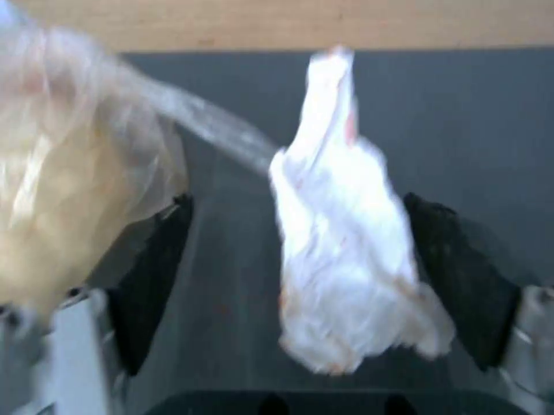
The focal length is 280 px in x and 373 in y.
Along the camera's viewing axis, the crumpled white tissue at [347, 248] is 8.0 cm out.
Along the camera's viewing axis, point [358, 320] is 8.0 cm out.
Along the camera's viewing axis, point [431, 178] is 13.5 cm out.
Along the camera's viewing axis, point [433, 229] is 10.3 cm out.
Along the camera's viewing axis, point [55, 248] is 9.1 cm out.
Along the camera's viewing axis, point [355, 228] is 8.1 cm out.
